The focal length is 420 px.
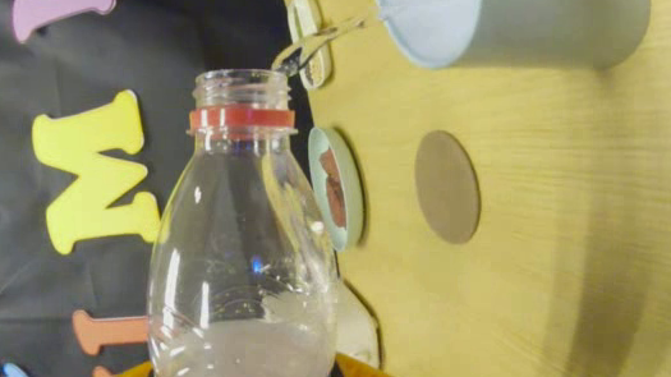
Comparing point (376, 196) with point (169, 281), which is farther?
point (376, 196)

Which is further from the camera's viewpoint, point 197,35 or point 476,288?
point 197,35

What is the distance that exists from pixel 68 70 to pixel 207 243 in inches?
36.10

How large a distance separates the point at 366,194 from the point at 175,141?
0.43m

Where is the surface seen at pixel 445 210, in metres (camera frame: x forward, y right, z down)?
(0.394, 0.107, 0.023)

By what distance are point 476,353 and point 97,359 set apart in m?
0.87

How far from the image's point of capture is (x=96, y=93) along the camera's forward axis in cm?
77.0

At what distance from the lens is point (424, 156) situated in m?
0.41

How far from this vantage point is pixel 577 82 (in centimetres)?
21.3

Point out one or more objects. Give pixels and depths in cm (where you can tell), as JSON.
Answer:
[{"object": "open bottle", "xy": [242, 320], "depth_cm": 9.8}, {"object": "table", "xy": [660, 230]}, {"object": "round coaster", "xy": [445, 185], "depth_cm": 38.7}]

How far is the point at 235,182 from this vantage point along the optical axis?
0.10 m

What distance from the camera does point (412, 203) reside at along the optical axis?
18.15 inches

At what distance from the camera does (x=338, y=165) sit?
58.2cm

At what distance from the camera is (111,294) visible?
79.5 cm

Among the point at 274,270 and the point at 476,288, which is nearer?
the point at 274,270

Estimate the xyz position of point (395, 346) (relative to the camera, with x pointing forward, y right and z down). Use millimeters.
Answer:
(551, 95, 252)

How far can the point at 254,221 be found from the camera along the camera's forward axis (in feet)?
0.34

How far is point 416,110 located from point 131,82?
2.100 ft
